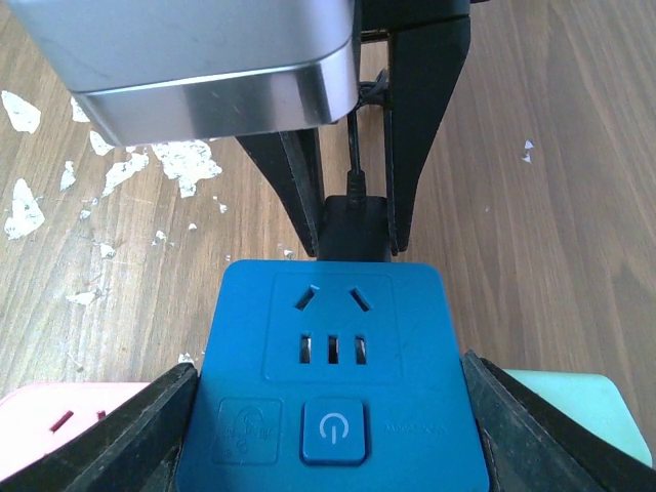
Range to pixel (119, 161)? Pixel (119, 161) sits about 21.4 cm away.
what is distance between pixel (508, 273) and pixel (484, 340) Somewhere around 3.8 cm.
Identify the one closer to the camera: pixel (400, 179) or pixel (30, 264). Pixel (400, 179), by the look of it.
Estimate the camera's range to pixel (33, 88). Estimated at 23.1 cm.
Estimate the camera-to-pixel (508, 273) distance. Estimated at 19.9 cm.
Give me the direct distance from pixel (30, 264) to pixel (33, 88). ~11.2 cm
